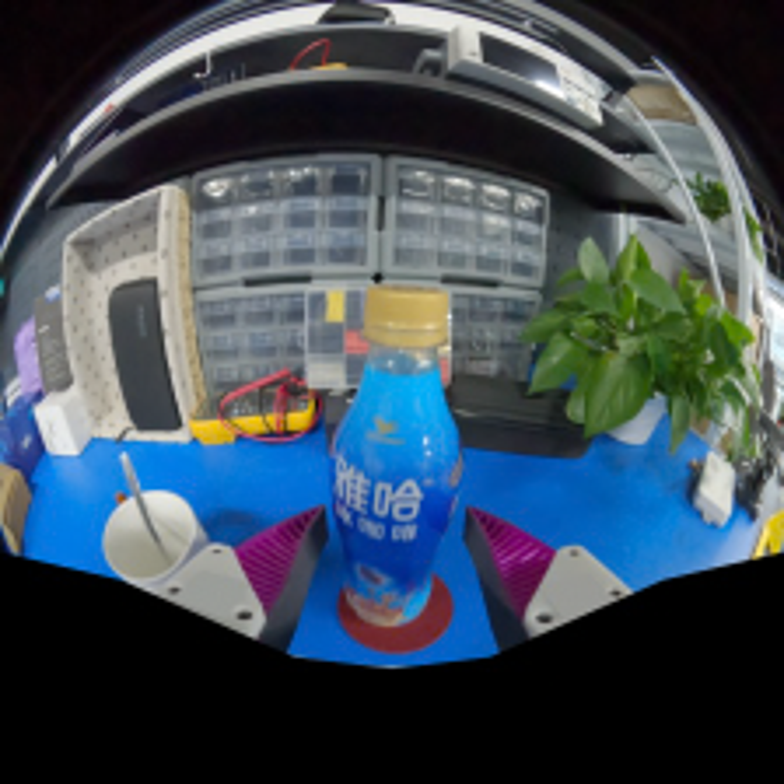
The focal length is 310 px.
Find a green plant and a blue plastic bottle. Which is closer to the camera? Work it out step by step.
Green plant: at (624, 334), depth: about 27.2 cm
Blue plastic bottle: at (397, 453), depth: about 10.7 cm
Compare the depths: 10.7 < 27.2
Answer: blue plastic bottle
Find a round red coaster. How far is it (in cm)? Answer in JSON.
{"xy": [421, 631], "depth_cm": 16.9}
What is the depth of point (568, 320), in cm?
38.1
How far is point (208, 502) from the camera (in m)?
0.271
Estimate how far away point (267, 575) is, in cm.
8.3
